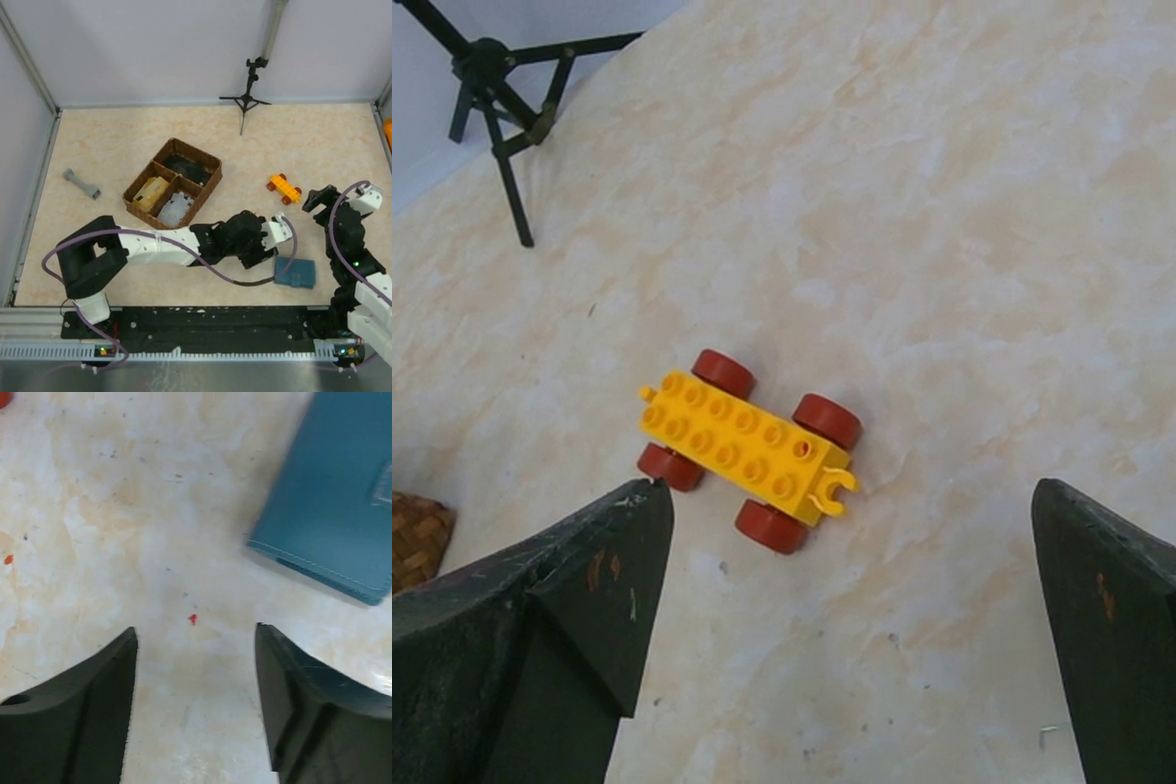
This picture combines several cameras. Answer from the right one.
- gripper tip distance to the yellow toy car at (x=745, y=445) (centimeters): 15
